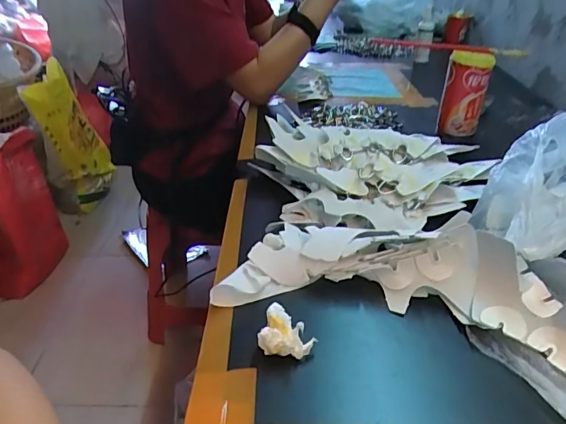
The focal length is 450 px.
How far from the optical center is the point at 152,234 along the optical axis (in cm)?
111.4

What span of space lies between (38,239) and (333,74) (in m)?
1.130

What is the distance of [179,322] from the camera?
50.45 inches

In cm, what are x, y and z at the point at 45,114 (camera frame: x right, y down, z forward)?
(-76.8, -31.3, 145.4)

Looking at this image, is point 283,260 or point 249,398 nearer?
point 249,398

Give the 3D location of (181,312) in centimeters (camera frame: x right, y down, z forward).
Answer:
(-28.7, 28.5, 127.4)

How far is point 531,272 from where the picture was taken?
0.419 meters

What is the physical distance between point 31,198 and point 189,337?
694 millimetres

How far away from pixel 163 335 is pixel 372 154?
0.965 meters

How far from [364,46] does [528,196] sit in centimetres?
87.0

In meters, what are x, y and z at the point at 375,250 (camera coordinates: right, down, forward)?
(0.089, 0.037, 0.434)

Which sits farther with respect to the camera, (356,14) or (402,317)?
(356,14)

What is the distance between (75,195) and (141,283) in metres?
0.508

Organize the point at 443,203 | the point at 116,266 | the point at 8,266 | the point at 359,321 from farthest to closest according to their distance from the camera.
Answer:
the point at 116,266, the point at 8,266, the point at 443,203, the point at 359,321

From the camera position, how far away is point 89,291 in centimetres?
144.0

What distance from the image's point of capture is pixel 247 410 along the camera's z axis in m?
0.327

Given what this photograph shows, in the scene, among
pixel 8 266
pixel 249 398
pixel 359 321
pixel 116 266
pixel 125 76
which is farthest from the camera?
pixel 116 266

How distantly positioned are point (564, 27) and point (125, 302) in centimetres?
132.0

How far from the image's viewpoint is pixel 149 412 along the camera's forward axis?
111.9 centimetres

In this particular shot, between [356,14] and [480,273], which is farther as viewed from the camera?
[356,14]

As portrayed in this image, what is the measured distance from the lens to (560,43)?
0.889 m

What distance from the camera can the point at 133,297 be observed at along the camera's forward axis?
4.624ft

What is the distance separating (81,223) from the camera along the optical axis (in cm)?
170.7
